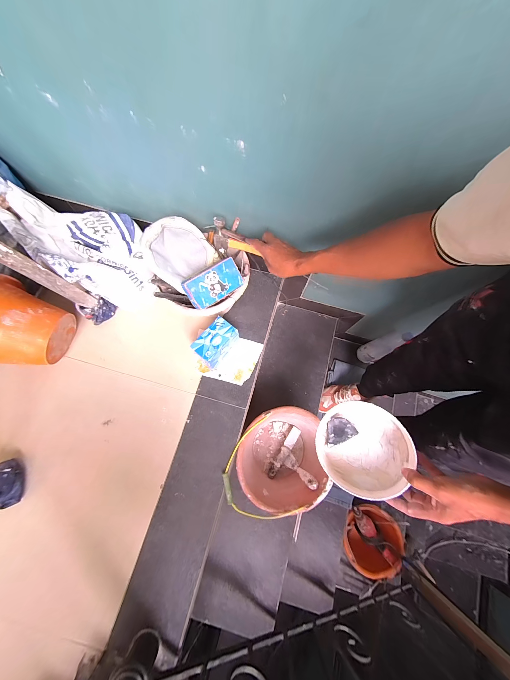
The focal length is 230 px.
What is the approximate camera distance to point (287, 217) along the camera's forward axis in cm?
59.9

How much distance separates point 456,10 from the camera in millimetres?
273

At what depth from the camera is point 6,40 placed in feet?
1.352

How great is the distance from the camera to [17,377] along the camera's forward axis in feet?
2.208

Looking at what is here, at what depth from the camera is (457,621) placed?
0.953 m

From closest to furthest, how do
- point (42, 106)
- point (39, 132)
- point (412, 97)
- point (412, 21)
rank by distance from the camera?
point (412, 21)
point (412, 97)
point (42, 106)
point (39, 132)

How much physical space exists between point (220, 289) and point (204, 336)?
0.149m

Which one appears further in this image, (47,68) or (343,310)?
(343,310)

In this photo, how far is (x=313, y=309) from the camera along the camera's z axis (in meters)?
0.998

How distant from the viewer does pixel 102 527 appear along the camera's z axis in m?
0.588

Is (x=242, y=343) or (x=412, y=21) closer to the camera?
(x=412, y=21)

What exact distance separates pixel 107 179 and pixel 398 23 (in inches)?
26.89

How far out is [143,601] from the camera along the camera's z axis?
0.543 metres

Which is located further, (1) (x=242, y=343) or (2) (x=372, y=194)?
(1) (x=242, y=343)

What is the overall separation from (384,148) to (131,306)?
770 mm

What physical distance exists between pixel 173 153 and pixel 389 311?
2.730ft

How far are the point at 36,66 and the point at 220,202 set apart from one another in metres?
0.393

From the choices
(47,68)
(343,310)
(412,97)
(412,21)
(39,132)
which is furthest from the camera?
(343,310)

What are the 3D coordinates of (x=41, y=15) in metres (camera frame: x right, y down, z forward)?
(-0.342, -0.521, 0.376)

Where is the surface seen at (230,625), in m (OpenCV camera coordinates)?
(-0.074, 0.873, 0.690)

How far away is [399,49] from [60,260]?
775 mm

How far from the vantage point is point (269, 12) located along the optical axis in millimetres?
312

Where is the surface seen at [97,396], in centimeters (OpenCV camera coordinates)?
(-47.5, 17.2, 69.1)
